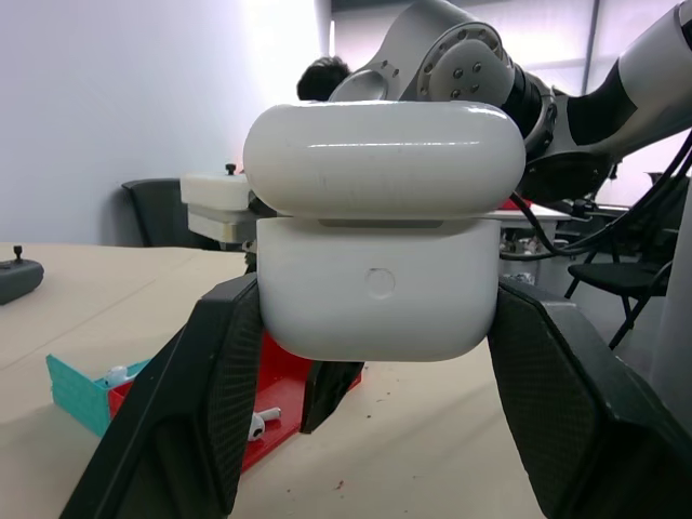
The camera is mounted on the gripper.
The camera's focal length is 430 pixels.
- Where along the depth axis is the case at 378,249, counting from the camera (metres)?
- It's 0.084 m away.
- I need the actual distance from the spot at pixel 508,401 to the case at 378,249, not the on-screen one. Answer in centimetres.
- roughly 3.9 cm
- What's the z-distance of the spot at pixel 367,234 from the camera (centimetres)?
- Close to 8.4 cm.
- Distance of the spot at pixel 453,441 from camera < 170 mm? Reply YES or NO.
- NO.
